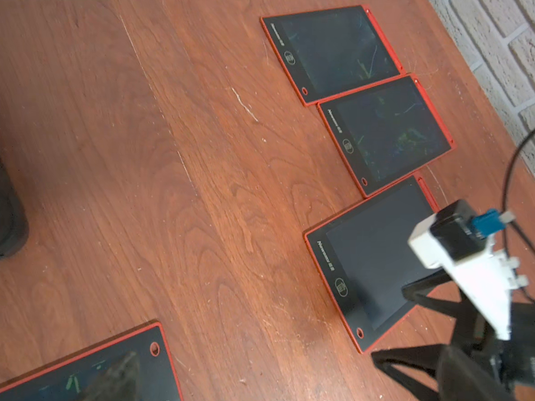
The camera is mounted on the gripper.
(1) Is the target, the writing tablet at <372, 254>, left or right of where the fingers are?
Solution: right
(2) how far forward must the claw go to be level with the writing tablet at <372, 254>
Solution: 9.6 inches
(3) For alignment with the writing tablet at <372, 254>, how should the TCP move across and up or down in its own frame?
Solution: 3.9 inches to the right / 6.3 inches down
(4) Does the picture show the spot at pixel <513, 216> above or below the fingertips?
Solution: above
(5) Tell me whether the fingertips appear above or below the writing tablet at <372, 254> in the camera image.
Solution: below
